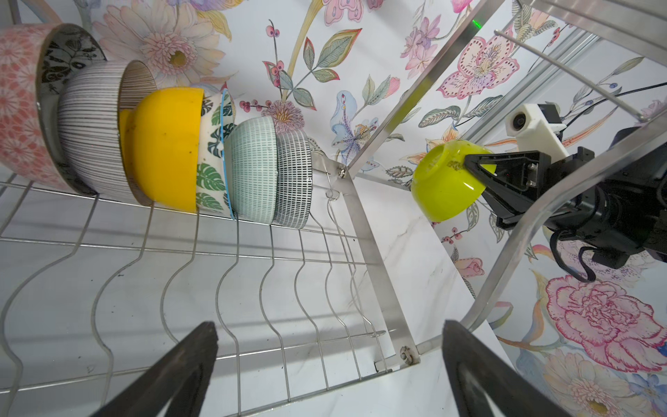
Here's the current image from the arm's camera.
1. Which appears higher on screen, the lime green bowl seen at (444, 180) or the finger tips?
The lime green bowl seen at (444, 180).
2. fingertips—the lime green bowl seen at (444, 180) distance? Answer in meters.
0.233 meters.
